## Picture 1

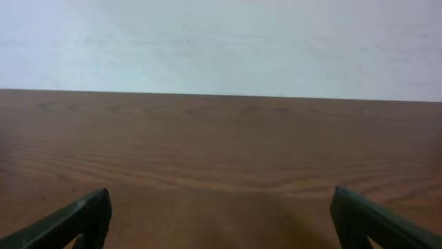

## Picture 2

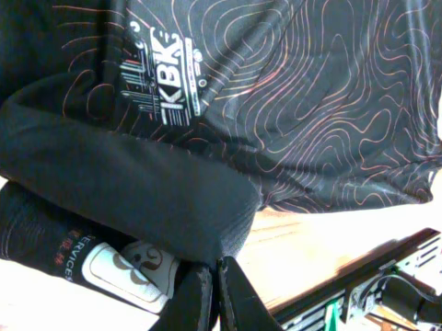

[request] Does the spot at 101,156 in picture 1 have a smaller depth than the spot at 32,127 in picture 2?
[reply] no
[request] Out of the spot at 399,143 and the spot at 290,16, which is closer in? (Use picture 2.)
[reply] spot at 290,16
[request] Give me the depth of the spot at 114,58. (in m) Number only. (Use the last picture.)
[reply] 0.202
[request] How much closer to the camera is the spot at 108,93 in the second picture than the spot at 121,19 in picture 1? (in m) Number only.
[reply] 0.344
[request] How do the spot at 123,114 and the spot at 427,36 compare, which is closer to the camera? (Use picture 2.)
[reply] spot at 123,114
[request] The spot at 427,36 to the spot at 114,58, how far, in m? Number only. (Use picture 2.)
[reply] 0.446
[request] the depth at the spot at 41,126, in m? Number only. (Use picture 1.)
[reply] 0.486
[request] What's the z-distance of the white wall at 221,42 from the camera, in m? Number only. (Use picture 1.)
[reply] 0.550
